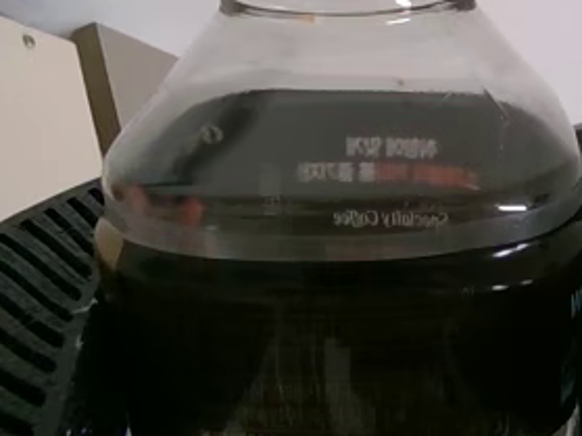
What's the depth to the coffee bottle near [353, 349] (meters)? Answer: ~0.09 m
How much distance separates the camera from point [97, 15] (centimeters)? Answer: ~86 cm
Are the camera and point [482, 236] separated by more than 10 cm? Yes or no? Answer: no
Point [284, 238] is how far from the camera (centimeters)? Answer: ~9 cm
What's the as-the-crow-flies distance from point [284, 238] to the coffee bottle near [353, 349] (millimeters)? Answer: ~14 mm
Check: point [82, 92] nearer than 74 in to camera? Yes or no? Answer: yes
